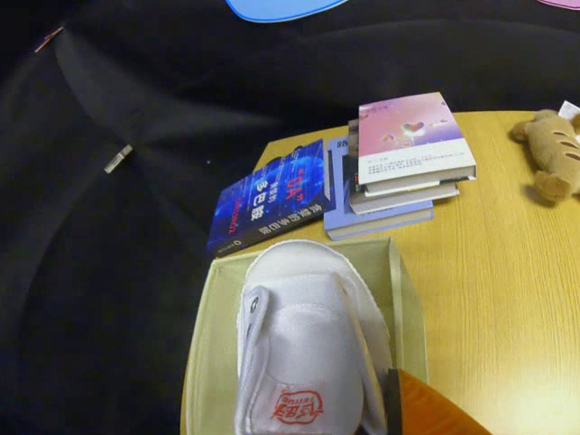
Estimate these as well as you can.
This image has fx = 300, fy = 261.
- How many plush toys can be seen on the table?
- Just one
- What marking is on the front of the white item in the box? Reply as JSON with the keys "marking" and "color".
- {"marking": "printed logo", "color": "red"}
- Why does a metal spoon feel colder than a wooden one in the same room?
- Metal conducts heat away from your hand faster than wood does.
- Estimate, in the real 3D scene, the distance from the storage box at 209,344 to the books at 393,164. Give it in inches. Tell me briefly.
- About 13.3 in, straight-line.
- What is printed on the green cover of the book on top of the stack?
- The cover isn't green; it's pink and white, with a heart design.
